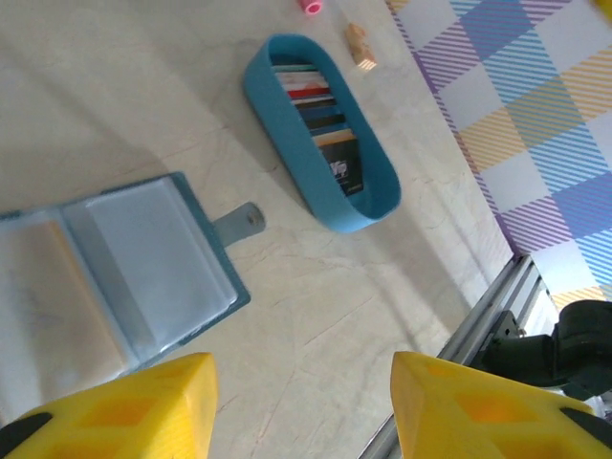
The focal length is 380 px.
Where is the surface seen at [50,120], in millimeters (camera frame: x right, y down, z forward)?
(-149, -66, 221)

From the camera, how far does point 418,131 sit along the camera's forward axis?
0.564m

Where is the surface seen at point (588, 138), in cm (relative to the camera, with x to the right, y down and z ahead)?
(46.2, -14.9, 59.6)

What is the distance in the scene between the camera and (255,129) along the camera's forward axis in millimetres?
334

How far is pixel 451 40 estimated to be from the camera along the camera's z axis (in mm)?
685

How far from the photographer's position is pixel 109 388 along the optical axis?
2.81 inches

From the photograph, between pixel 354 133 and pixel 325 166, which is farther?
pixel 354 133

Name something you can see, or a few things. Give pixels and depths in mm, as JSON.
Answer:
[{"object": "small tan block", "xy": [360, 43], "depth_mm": 507}]

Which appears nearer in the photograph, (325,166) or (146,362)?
(146,362)

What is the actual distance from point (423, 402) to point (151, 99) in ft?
0.898

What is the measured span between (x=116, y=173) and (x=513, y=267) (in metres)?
0.623

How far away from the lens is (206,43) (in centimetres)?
33.1

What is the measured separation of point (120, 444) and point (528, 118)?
0.754 metres

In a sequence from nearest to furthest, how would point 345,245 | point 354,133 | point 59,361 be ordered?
1. point 59,361
2. point 345,245
3. point 354,133

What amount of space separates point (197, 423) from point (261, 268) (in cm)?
20.8

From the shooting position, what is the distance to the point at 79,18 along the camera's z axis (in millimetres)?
258

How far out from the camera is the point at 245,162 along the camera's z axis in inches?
12.28

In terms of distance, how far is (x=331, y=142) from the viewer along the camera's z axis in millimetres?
359
